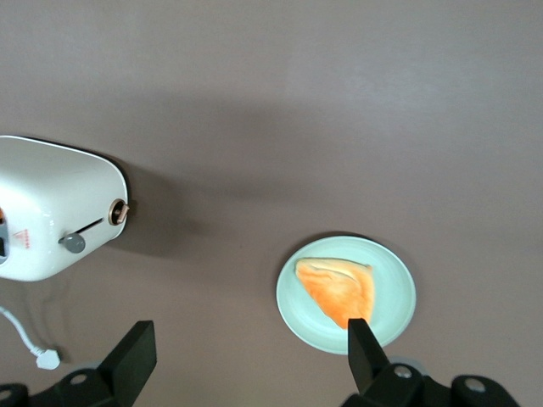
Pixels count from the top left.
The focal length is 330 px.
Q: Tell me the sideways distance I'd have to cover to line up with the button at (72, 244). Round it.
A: 0.22 meters left
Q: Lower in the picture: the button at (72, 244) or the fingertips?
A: the fingertips
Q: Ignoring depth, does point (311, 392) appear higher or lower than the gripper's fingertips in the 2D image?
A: lower
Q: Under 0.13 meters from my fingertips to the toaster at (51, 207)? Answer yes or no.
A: no
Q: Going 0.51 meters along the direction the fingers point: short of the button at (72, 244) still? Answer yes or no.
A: no
